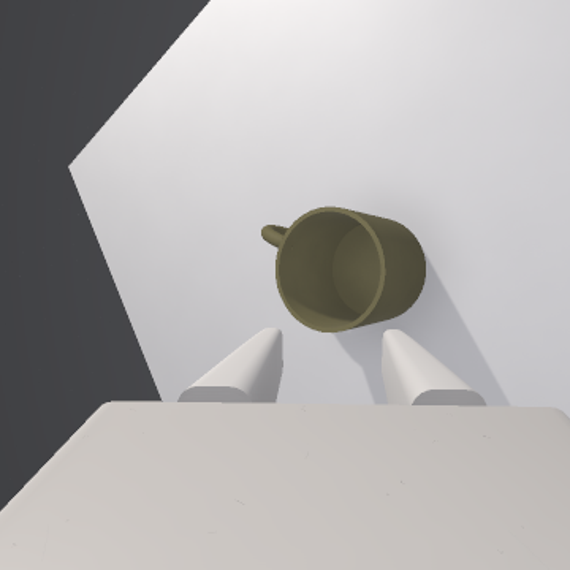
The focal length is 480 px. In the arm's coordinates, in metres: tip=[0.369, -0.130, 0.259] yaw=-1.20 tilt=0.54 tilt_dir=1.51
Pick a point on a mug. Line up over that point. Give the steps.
Mug: at (345, 268)
Going straight down, the gripper lands at: (467, 308)
Offset right in the picture ≈ -0.095 m
Offset up in the picture ≈ 0.027 m
Picture right, in the arm's axes = (cos(yaw), sin(yaw)) = (cos(-1.20), sin(-1.20)) = (0.362, -0.932)
Picture up, in the arm's axes = (-sin(yaw), cos(yaw)) = (0.932, 0.362)
Move = offset right · picture right + offset up · picture up = -0.095 · (0.362, -0.932) + 0.027 · (0.932, 0.362) = (-0.009, 0.098) m
New position = tip + move = (0.369, -0.130) + (-0.009, 0.098) = (0.360, -0.032) m
Length of the move = √((-0.009)² + 0.098²) = 0.098 m
Lined up already (within 0.02 m)? 0.098 ≥ 0.02, so no
